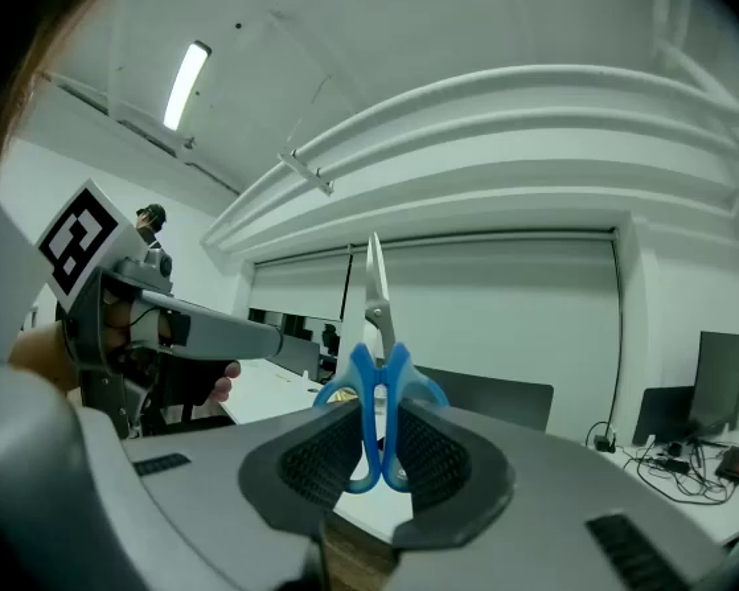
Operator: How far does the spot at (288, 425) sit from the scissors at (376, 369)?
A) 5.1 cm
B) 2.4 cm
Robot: A
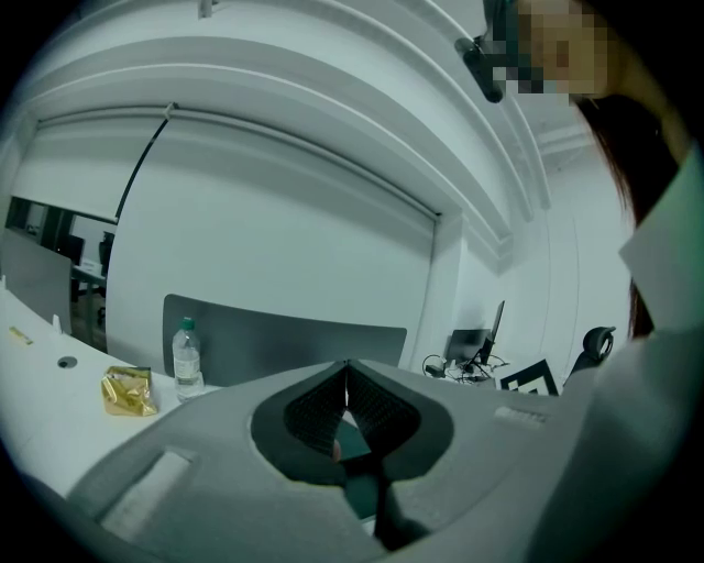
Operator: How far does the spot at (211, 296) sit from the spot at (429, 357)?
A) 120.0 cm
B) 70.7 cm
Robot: A
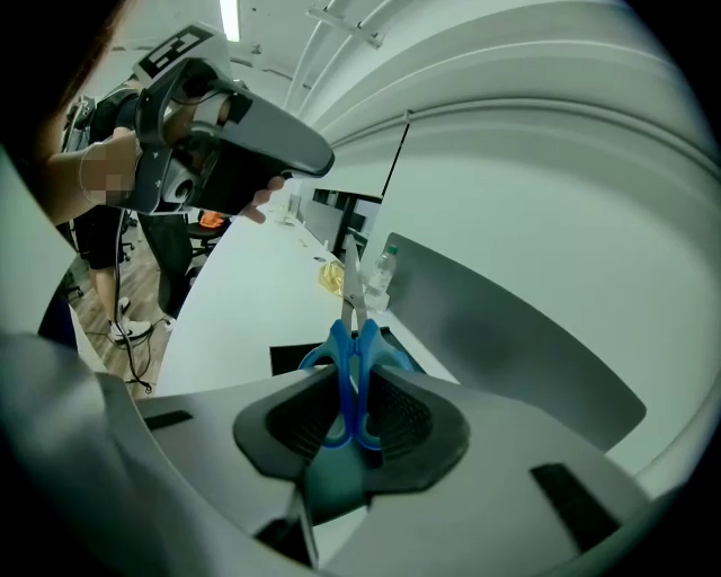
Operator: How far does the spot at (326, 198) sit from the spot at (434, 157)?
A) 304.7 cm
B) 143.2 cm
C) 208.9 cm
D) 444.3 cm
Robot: C
